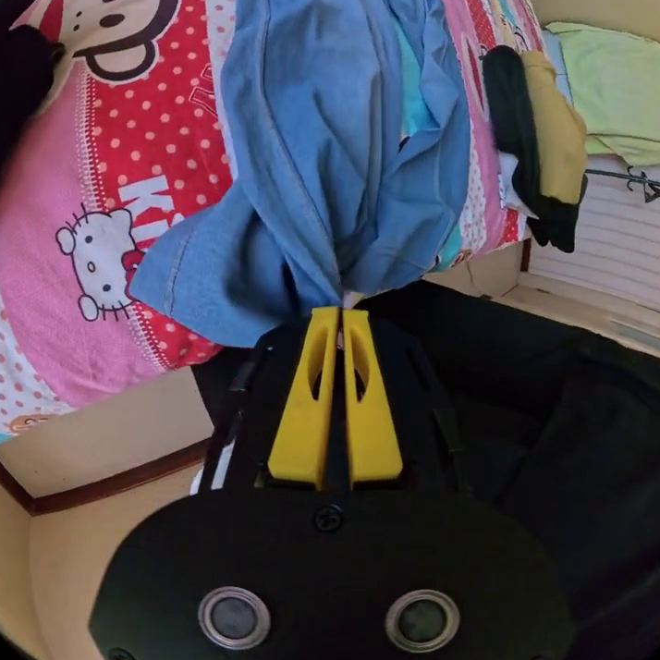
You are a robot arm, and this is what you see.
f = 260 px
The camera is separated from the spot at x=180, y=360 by 25.4 cm.
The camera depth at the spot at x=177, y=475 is 91.7 cm.
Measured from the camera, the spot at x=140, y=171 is 16.3 cm away.
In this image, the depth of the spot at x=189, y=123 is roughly 17.0 cm.
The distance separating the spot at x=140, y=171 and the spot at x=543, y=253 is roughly 327.1 cm.
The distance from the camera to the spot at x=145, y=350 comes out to 22.2 cm.
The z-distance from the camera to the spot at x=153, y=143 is 16.0 cm.
